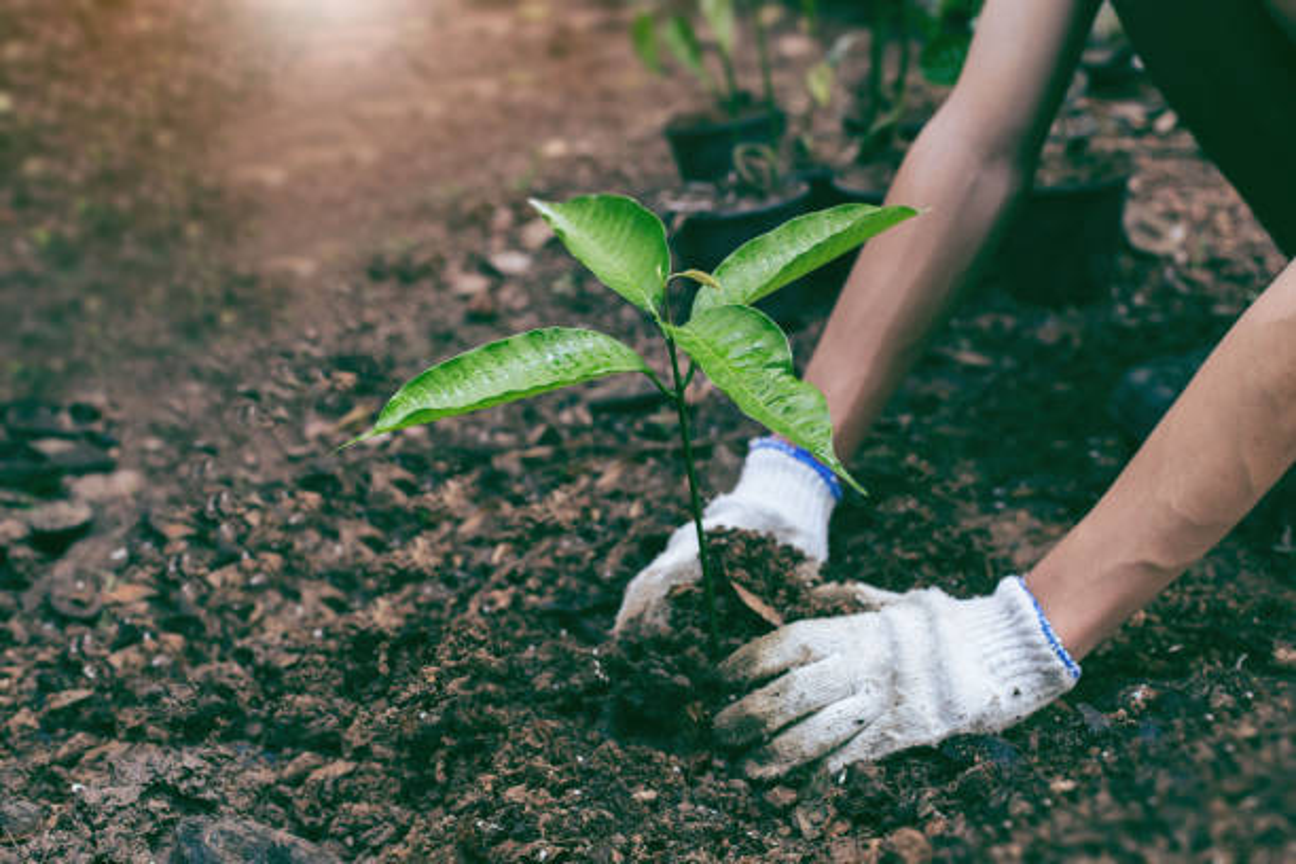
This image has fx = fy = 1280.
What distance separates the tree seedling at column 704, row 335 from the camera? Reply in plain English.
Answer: The depth of the tree seedling at column 704, row 335 is 0.619 meters.
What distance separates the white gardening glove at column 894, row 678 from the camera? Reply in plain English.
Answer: The depth of the white gardening glove at column 894, row 678 is 0.725 meters.
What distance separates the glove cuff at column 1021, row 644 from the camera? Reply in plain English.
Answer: The depth of the glove cuff at column 1021, row 644 is 0.709 meters.
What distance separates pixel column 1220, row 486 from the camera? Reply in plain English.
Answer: The depth of pixel column 1220, row 486 is 0.660 meters.
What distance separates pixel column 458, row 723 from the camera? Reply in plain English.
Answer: The depth of pixel column 458, row 723 is 0.767 meters.
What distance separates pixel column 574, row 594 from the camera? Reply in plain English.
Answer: The depth of pixel column 574, row 594 is 0.869 meters.
